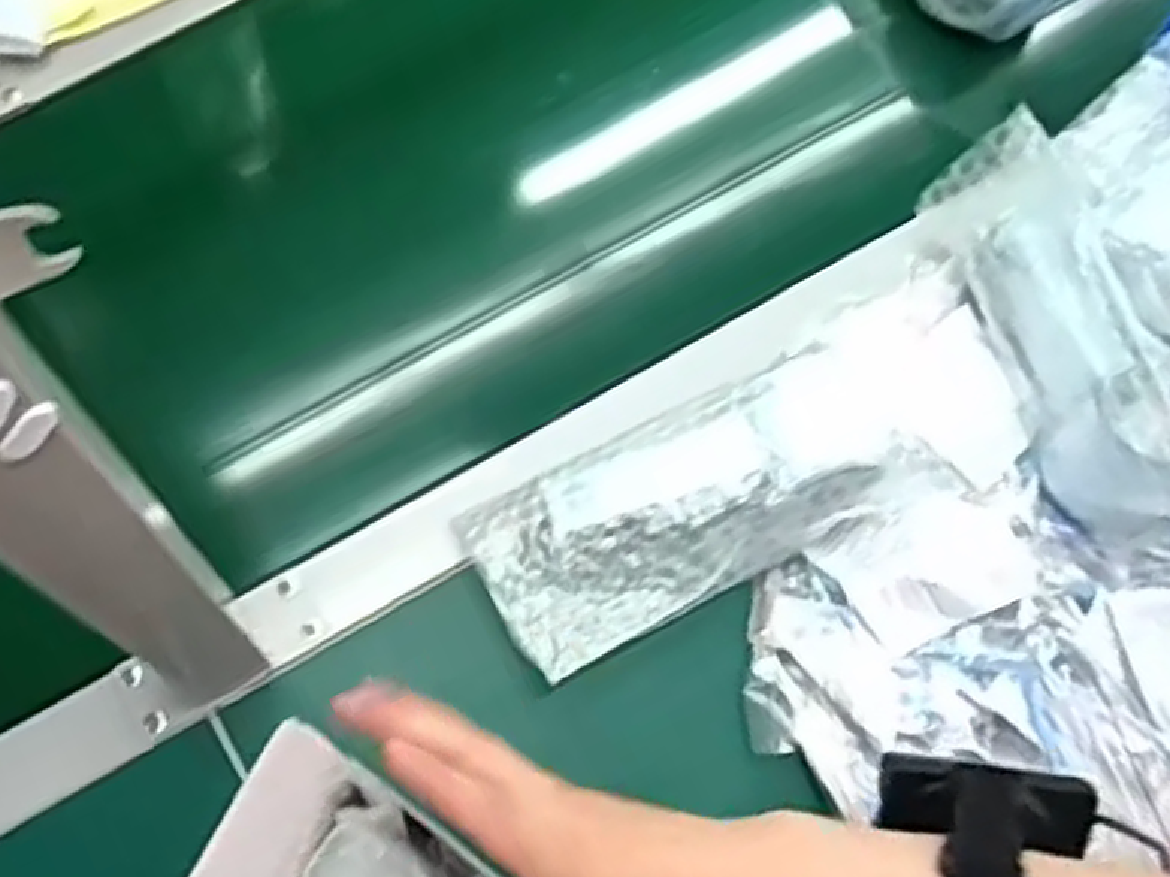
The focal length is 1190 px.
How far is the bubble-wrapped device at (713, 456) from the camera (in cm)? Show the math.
Endpoints: (504, 624), (994, 354)
Physical size ≈ 25.4 cm
Apparent size = √((994 − 504)² + (624 − 354)²) = 559 px
Distance = focal length × physical size ÷ apparent size = 1190 × 25.4 ÷ 559 = 54.1 cm
